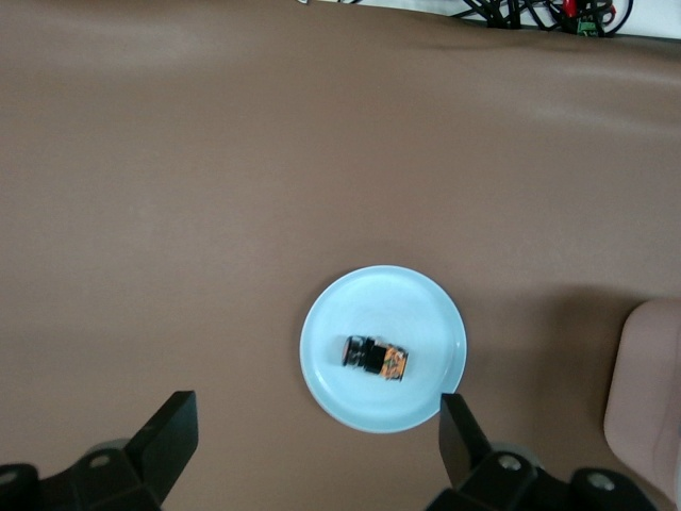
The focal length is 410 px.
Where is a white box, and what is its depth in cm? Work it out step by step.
Location: (649, 405)
Edges: (642, 305), (642, 476)
Apparent size = 476 - 305 = 171 px
Actual size ~ 17.8 cm
Distance = focal length * actual size / apparent size = 410 * 17.8 / 171 = 42.7 cm
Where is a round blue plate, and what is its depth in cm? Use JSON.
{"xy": [351, 310], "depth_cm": 47.4}
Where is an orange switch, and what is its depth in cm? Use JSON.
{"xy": [377, 358], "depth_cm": 44.7}
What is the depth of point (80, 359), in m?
0.465
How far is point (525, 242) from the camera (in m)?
0.489
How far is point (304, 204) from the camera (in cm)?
47.9
